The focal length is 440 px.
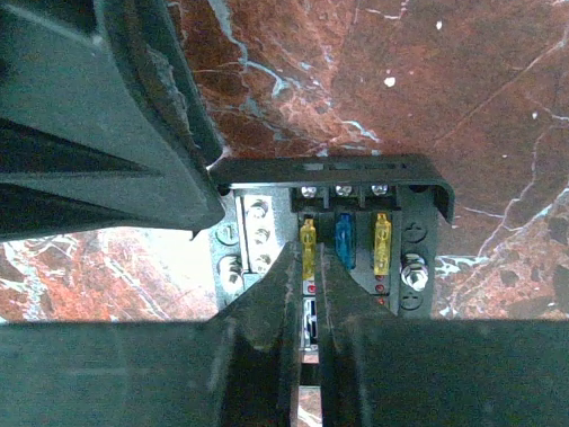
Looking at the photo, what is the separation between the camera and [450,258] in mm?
179

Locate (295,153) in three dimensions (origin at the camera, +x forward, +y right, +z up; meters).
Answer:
(0.169, 0.004, 0.023)

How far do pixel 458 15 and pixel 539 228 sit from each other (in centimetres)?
8.9

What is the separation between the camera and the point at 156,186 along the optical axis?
0.392 feet

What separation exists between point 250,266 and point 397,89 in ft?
0.277

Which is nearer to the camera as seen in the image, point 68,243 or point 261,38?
point 261,38

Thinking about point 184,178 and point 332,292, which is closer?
point 332,292

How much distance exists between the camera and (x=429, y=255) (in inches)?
6.40

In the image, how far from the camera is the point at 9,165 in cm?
9.2

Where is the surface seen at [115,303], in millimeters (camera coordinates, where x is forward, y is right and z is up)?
(206, -76, -40)

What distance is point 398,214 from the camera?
0.151 meters

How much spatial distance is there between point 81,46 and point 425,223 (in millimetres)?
123

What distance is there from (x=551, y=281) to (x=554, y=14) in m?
0.105

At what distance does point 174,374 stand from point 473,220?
0.163 meters

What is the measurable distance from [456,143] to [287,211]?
0.068m

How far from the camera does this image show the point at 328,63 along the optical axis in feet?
0.509

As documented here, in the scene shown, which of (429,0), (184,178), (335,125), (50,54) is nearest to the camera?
(50,54)

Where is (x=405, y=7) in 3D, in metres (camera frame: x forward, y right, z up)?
(0.145, 0.041, 0.070)

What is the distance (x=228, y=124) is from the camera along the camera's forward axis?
168 mm

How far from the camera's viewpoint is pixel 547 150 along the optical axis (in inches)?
6.21

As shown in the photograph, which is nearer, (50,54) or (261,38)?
(50,54)

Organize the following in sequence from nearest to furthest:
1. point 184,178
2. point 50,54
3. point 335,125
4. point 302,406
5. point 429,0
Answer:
1. point 50,54
2. point 184,178
3. point 429,0
4. point 335,125
5. point 302,406

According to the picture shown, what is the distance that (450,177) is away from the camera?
6.54 inches
